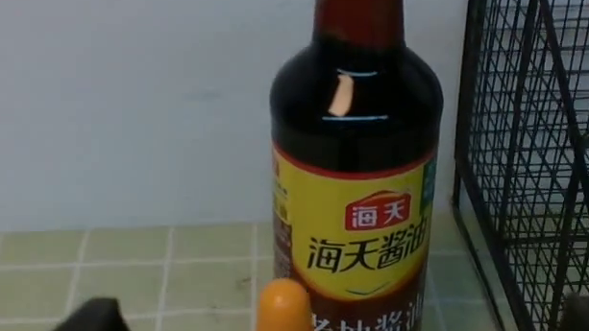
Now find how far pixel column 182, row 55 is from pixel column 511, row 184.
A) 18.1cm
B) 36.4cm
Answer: A
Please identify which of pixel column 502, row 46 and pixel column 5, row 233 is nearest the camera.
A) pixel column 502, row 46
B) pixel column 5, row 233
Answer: A
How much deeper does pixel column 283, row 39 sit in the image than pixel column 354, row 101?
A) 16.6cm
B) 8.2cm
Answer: A
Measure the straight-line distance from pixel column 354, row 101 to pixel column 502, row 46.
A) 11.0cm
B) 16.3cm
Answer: B
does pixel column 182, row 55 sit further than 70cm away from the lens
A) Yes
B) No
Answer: B
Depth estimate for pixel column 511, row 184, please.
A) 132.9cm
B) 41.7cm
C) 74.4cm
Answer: B
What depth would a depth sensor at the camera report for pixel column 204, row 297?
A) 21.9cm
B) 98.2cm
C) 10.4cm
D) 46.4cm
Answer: D
